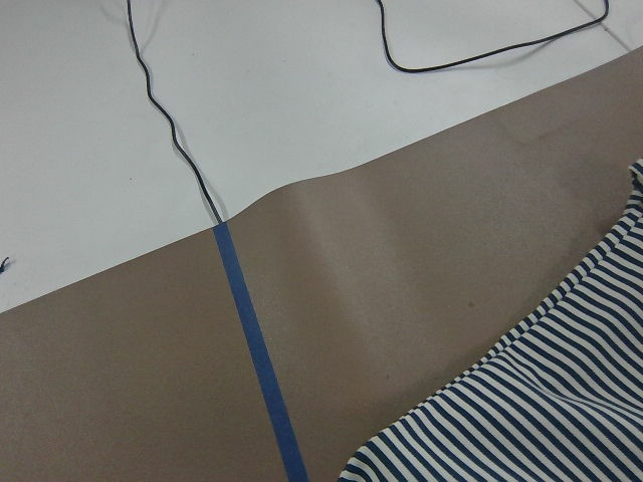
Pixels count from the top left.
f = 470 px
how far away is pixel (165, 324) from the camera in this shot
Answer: 11.3 inches
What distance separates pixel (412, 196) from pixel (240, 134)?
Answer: 9.9 inches
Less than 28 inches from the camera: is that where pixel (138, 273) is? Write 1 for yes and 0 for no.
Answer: 1
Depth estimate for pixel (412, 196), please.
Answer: 11.7 inches
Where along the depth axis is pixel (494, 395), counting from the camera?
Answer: 8.7 inches
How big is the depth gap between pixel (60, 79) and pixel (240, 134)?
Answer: 3.5 inches
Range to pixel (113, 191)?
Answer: 18.9 inches
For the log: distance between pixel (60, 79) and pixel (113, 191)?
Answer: 8.2 inches
